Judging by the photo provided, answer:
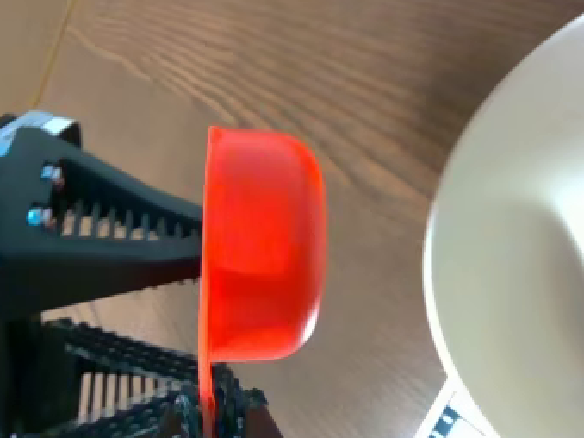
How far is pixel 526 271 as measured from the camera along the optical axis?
0.225 m

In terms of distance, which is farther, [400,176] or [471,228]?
[400,176]

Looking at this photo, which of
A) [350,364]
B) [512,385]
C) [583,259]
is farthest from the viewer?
[350,364]

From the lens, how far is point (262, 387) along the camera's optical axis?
38.7 centimetres

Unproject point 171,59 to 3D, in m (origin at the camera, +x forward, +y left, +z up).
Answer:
(0.553, 0.121, 0.159)

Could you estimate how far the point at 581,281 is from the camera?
23.6 centimetres

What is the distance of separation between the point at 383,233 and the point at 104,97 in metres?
0.420

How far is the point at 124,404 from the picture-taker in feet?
0.627

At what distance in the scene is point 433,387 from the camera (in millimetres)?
310

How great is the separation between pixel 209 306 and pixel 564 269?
0.590 feet

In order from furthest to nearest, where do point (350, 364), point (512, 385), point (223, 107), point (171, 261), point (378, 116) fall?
1. point (223, 107)
2. point (378, 116)
3. point (350, 364)
4. point (512, 385)
5. point (171, 261)

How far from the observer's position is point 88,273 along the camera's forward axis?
0.130 meters

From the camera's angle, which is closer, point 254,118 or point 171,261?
point 171,261

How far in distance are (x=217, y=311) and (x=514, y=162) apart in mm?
153

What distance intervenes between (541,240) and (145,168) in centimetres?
40.0

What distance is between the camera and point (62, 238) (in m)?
0.131

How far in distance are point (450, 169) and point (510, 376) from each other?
74mm

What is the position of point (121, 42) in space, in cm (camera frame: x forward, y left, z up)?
(63.2, 19.8, 20.5)

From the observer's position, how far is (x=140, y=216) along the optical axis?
0.161 meters

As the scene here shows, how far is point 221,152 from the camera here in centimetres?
11.1

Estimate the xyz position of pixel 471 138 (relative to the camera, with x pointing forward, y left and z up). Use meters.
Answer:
(0.212, -0.062, 0.028)

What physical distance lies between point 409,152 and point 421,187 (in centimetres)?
2.4

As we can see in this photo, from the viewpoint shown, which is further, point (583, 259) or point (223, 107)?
point (223, 107)
